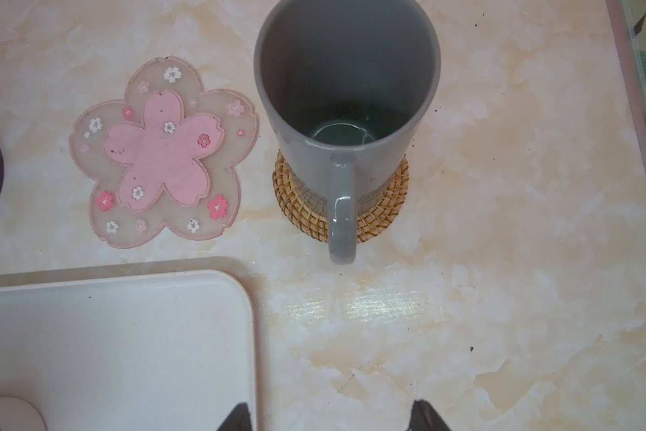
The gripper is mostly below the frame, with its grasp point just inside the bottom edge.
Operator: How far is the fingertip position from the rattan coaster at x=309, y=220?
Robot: The rattan coaster at x=309, y=220 sits 161 millimeters from the gripper's fingertips.
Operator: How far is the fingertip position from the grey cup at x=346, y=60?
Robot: The grey cup at x=346, y=60 sits 171 millimeters from the gripper's fingertips.
